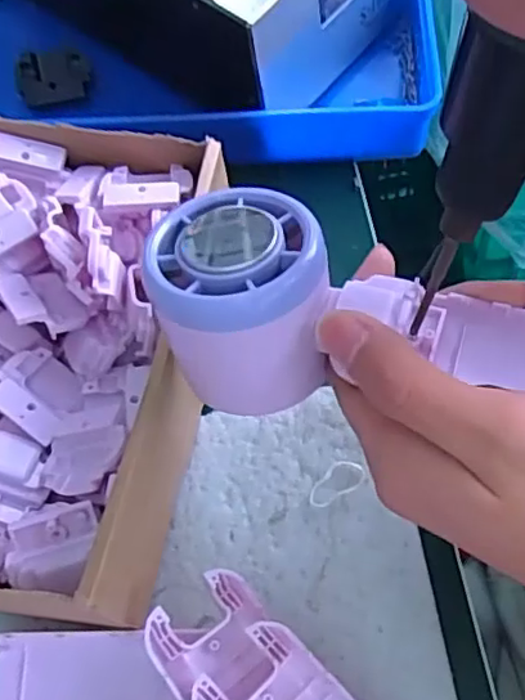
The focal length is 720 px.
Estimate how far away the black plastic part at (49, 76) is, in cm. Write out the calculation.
Endpoints: (15, 80), (92, 80)
True span ≈ 4.1 cm
Apparent span = 92 − 15 = 77 px
Depth = focal length × true span / apparent span = 720 × 4.1 / 77 = 38.3 cm
